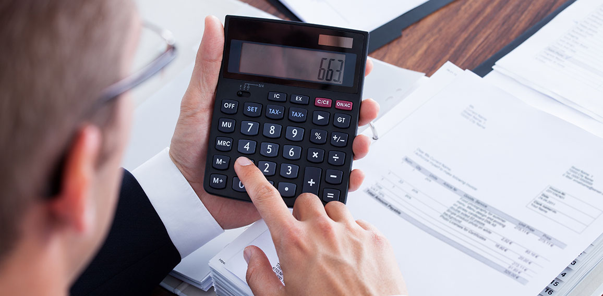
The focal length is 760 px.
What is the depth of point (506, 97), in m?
0.609
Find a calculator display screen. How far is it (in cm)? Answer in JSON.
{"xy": [292, 63], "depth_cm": 56.6}
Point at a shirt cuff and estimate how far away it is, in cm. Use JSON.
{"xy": [177, 204], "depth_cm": 57.5}
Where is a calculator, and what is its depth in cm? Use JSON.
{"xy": [286, 108], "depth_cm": 56.2}
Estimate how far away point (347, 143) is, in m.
0.554
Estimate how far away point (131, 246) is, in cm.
55.0
